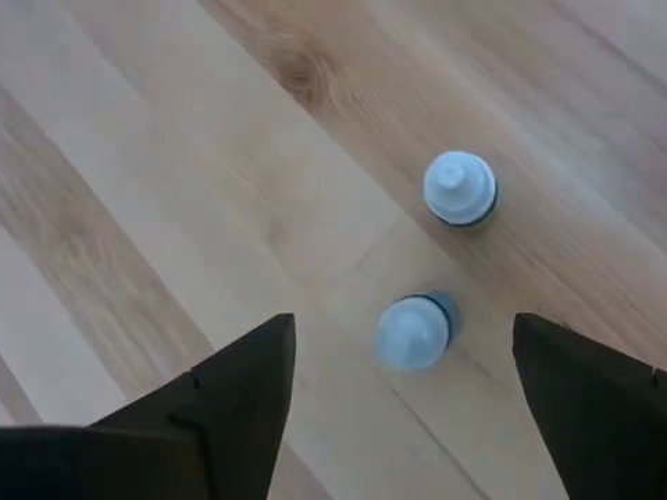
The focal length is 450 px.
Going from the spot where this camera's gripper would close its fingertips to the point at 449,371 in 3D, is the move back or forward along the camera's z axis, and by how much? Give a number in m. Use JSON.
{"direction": "forward", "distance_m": 0.034}

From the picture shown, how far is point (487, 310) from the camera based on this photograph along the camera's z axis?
5.43 inches

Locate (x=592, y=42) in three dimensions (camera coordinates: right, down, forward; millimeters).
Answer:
(77, -62, 128)

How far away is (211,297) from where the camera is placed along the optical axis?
0.572 feet

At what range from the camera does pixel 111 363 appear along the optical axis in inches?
7.55

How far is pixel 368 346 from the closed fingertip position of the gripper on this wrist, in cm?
4.6

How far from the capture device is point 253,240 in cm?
16.8

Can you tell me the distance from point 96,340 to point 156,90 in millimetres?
106

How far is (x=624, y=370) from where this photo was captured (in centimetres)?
7.1

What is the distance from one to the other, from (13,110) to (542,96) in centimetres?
22.6

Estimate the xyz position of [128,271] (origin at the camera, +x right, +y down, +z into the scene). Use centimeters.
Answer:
(-8.3, 0.9, 18.9)

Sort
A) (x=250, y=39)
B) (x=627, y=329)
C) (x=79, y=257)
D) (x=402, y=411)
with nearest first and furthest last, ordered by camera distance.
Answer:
(x=627, y=329) < (x=402, y=411) < (x=250, y=39) < (x=79, y=257)

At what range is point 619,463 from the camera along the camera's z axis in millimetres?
67

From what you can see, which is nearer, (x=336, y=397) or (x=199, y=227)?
(x=336, y=397)

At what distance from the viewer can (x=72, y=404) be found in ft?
0.653

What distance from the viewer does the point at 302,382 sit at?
160 millimetres

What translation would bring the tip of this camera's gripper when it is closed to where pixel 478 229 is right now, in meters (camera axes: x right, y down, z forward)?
(0.028, -0.025, 0.031)

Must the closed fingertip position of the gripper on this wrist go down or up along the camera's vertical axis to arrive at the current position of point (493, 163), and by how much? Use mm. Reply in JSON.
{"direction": "up", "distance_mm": 46}

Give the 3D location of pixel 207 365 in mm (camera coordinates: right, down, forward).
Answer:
(-21, 20, 78)

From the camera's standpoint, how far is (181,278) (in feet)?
0.590

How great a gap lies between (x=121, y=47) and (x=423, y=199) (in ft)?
0.469

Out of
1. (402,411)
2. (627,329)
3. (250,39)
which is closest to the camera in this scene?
(627,329)

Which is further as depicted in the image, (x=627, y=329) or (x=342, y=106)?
(x=342, y=106)

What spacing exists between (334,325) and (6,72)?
0.196 meters

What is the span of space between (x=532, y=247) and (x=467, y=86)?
0.180 feet

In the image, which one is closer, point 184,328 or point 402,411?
point 402,411

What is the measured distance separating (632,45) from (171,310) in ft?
0.592
